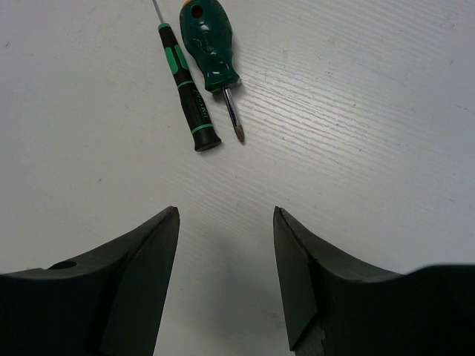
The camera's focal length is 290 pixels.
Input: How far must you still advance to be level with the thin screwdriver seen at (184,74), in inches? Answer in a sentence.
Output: The along-axis distance from the fingertips to the thin screwdriver seen at (184,74) works out to 4.3in.
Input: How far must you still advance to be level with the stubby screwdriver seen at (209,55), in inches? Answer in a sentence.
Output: The along-axis distance from the fingertips to the stubby screwdriver seen at (209,55) works out to 4.0in.
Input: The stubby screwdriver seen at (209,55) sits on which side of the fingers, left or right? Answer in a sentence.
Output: With the gripper as reference, the stubby screwdriver seen at (209,55) sits to the left.
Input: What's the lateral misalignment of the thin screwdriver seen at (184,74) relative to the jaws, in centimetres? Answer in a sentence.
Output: The left-right offset of the thin screwdriver seen at (184,74) with respect to the end effector is 3.3cm left.
